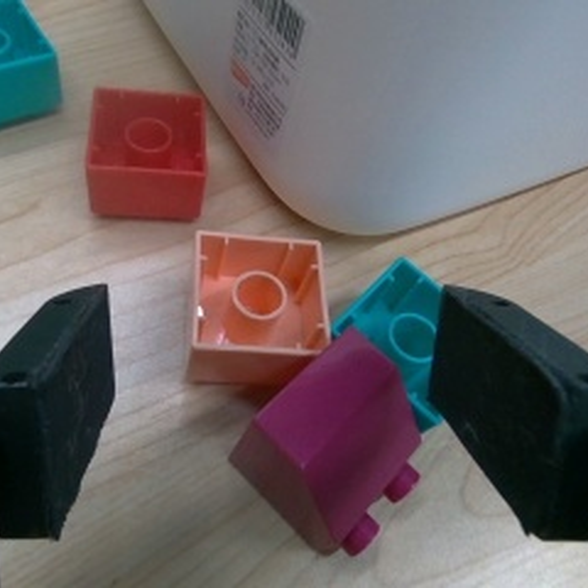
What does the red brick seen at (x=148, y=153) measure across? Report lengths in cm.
3.1
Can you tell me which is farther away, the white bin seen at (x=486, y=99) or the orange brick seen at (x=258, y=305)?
orange brick
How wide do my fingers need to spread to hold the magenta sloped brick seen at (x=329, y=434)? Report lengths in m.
0.039
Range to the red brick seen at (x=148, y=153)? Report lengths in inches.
5.7
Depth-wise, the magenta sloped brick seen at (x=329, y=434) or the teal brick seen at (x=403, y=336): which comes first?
magenta sloped brick
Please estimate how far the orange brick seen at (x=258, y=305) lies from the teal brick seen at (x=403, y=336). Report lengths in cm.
3.7
